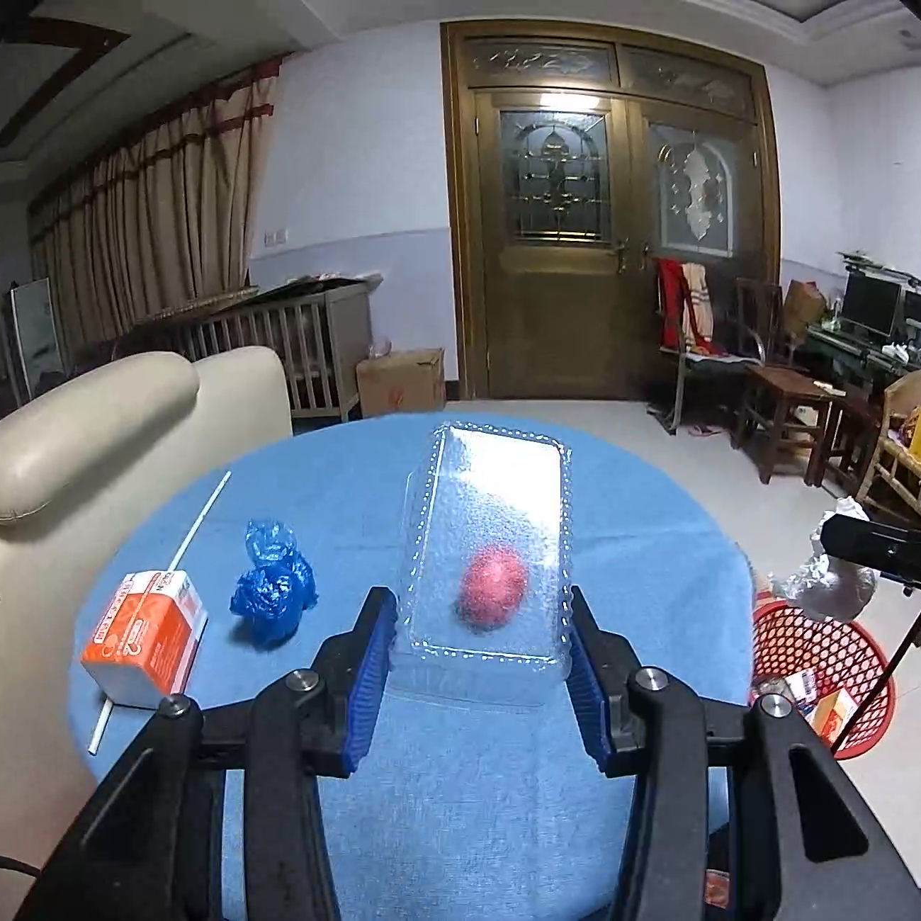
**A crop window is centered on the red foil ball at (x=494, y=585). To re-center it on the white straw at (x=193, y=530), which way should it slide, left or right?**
left

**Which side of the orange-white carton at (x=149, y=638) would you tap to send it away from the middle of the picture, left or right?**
right

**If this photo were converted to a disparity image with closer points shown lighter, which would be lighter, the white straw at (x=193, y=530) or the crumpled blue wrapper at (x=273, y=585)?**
the crumpled blue wrapper

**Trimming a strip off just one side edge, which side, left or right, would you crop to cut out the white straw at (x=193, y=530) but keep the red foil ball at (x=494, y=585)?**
left

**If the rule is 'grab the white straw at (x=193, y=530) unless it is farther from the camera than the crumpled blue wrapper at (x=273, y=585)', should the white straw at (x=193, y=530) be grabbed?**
no

